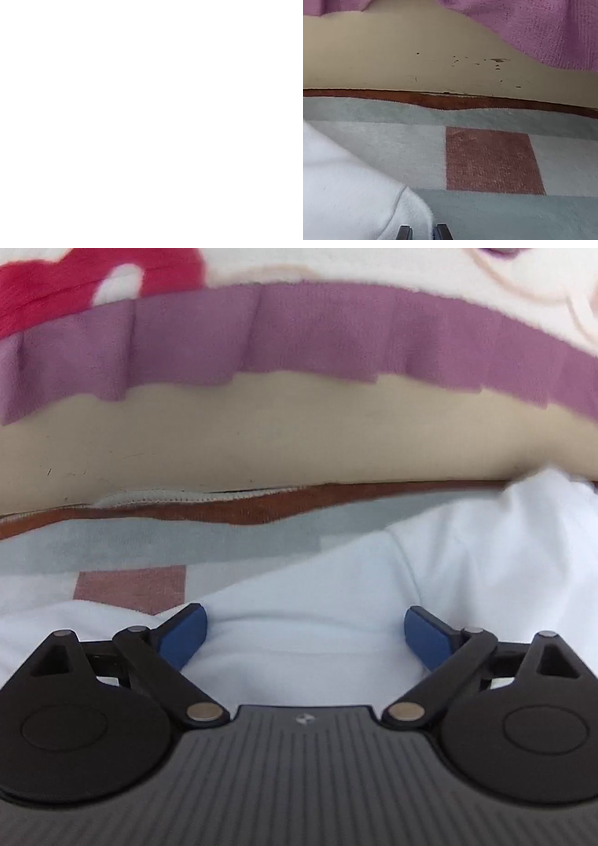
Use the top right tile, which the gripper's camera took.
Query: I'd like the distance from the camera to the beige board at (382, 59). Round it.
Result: 0.26 meters
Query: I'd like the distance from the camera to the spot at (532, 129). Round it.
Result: 0.26 meters
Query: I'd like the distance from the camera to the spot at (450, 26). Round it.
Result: 0.25 meters
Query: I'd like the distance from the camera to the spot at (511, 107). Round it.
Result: 0.28 meters
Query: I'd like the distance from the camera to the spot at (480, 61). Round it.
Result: 0.27 meters
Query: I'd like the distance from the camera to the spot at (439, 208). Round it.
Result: 0.18 meters
